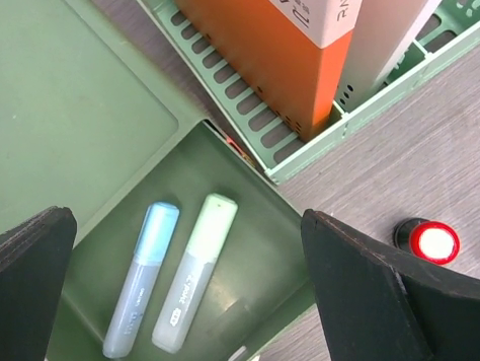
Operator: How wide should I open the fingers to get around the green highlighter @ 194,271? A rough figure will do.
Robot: approximately 2 cm
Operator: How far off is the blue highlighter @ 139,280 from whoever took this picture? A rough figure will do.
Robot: approximately 29 cm
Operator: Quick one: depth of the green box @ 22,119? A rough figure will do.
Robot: approximately 27 cm
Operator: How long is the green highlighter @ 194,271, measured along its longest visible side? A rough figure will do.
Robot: approximately 12 cm
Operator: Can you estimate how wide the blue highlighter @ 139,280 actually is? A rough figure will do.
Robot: approximately 2 cm
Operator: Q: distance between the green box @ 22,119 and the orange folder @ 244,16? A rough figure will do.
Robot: approximately 17 cm
